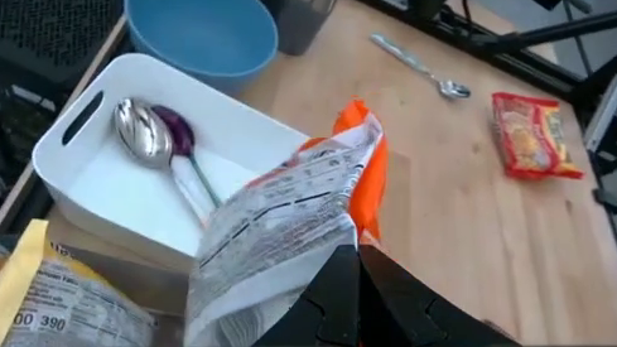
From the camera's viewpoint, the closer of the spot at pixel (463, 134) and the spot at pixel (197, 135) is the spot at pixel (197, 135).
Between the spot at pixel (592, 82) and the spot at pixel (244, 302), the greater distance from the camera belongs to the spot at pixel (592, 82).
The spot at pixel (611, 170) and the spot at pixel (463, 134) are 21 inches apart.
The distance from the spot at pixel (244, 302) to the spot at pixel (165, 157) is 12 inches.
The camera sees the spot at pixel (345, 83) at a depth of 22 inches.
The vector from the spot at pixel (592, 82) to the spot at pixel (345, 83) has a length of 20 inches.
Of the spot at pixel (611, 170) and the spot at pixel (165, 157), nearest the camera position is the spot at pixel (165, 157).
